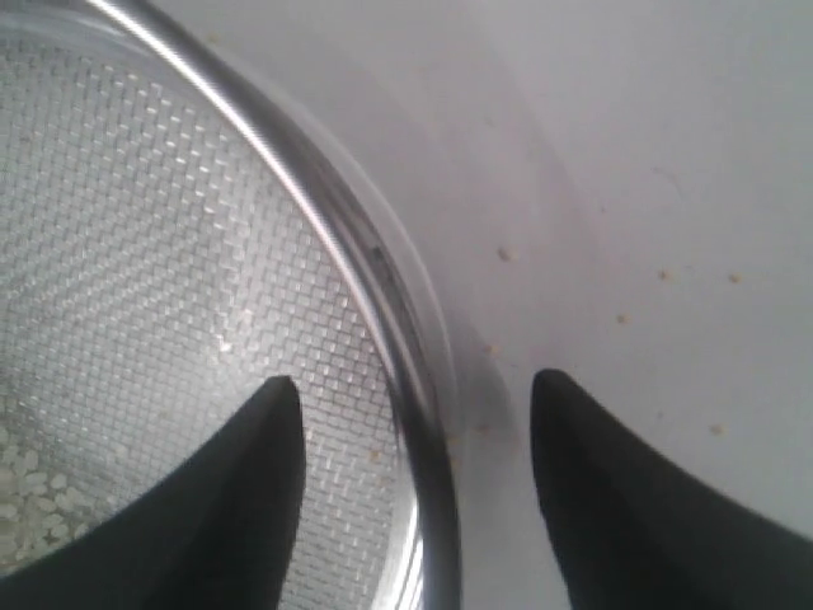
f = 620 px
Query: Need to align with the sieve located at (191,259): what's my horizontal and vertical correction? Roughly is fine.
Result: 2 inches left, then 1 inch up.
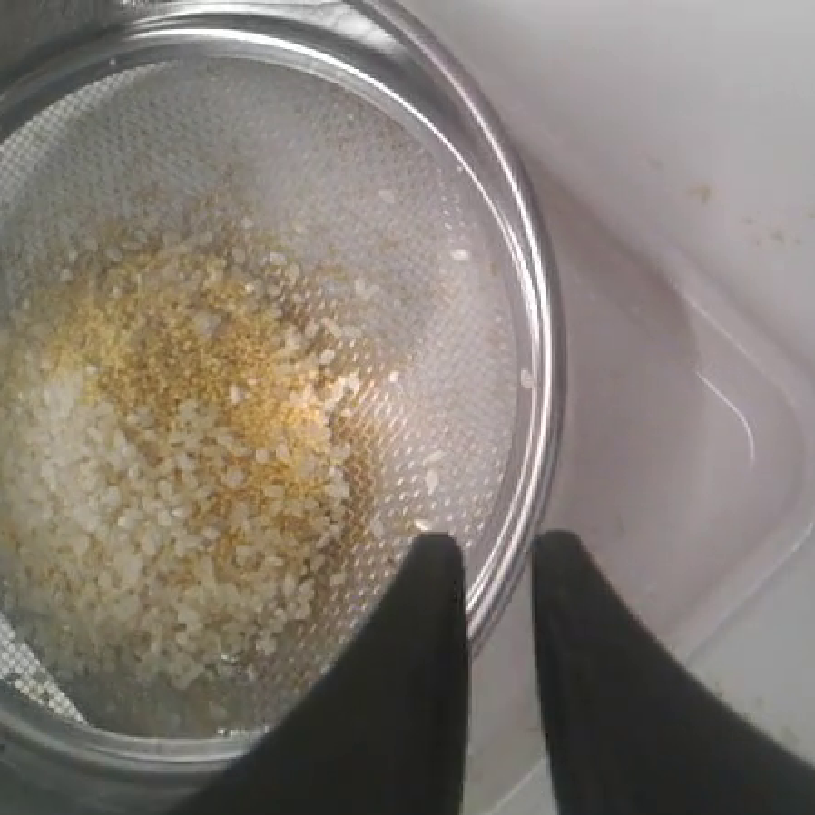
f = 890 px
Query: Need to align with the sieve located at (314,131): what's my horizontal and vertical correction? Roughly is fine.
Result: 2 inches left, then 2 inches up.
